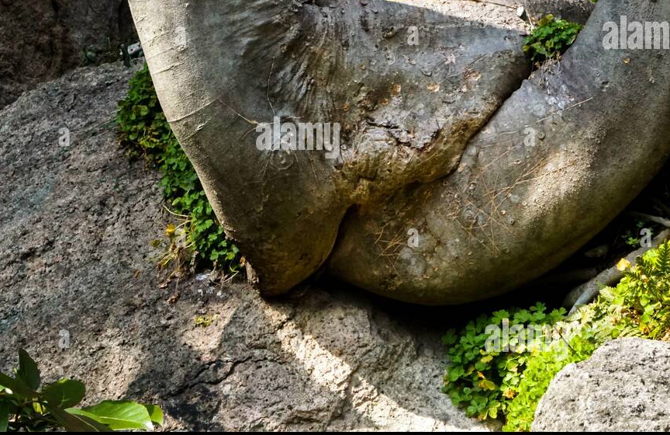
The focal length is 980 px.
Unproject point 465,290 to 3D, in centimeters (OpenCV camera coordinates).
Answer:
(70, 39, 526)

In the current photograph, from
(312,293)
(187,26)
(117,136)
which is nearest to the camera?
(187,26)

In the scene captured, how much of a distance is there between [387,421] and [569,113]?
1.85 m

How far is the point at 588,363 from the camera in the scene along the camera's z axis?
4.20 m

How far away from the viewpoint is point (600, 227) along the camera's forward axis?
522cm

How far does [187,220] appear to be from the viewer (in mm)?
5871

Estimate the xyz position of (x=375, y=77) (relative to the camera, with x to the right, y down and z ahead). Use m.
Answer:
(0.21, -0.73, 5.04)

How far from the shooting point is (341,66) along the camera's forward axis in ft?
16.4

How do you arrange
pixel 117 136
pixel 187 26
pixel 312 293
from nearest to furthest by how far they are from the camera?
1. pixel 187 26
2. pixel 312 293
3. pixel 117 136

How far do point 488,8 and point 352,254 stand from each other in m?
1.61

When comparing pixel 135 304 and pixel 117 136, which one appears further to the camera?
pixel 117 136

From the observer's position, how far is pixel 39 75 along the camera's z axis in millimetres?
8154

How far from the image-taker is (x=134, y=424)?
115 inches

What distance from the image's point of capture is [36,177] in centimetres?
663

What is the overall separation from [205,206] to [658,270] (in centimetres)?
254

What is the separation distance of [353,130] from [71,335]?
1993 mm

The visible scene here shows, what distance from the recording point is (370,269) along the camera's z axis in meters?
5.31

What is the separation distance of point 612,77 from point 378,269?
1574 mm

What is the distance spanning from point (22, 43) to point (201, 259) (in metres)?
3.47

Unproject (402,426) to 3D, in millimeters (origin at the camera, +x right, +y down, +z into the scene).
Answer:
(346, 1083, 5132)

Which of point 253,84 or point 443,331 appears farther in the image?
point 443,331

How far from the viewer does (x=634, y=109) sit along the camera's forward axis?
5.03 meters

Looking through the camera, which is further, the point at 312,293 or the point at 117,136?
the point at 117,136
